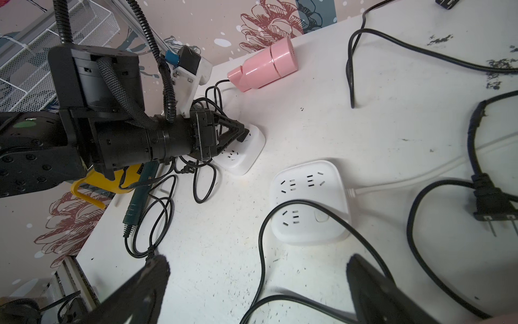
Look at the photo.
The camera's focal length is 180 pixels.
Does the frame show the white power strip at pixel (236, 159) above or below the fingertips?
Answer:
above
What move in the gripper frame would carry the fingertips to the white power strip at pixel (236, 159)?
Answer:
left by 1.6in, then down by 2.4in, then forward by 9.4in
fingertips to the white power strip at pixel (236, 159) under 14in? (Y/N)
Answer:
Y
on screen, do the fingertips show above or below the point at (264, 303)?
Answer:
above
